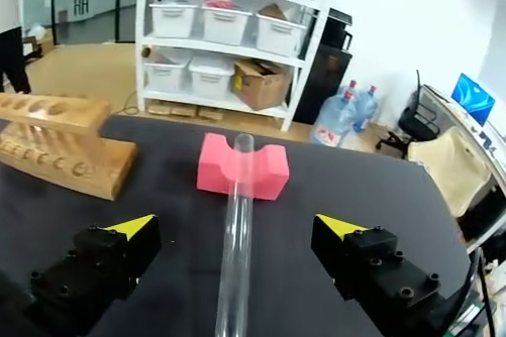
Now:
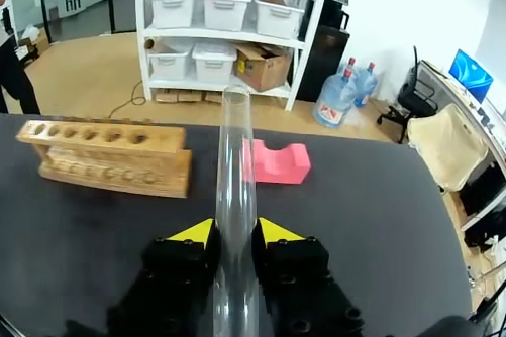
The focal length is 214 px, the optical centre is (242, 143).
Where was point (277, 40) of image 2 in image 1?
[276, 57]
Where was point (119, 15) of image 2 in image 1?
[124, 25]
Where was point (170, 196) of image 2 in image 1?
[98, 195]
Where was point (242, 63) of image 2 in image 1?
[240, 79]
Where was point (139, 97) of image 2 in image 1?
[132, 107]
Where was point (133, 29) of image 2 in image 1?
[135, 39]
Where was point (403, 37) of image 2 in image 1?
[406, 61]
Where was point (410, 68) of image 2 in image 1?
[412, 92]
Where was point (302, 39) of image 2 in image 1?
[302, 58]
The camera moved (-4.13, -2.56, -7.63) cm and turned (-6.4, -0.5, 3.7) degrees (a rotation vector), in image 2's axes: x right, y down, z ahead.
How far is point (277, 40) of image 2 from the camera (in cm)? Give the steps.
In image 1: (276, 57)
Lens distortion: too large to triangulate
Estimated depth ≈ 126.6 cm
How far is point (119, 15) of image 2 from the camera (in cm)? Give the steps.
In image 1: (124, 25)
Lens distortion: too large to triangulate
Estimated depth ≈ 247.9 cm
